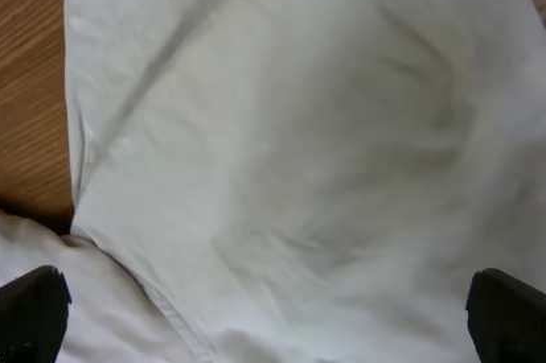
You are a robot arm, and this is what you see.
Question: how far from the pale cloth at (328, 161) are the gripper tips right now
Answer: 14.5 cm

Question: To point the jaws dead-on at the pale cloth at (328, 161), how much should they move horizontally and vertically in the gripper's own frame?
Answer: right: 3.3 cm and down: 4.0 cm

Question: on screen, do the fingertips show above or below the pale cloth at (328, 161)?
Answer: below

